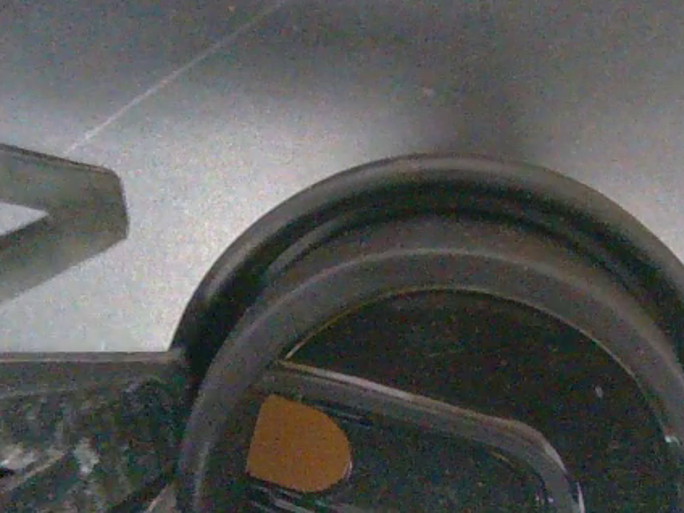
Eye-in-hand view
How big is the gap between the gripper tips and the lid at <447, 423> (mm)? I estimate 19 millimeters.
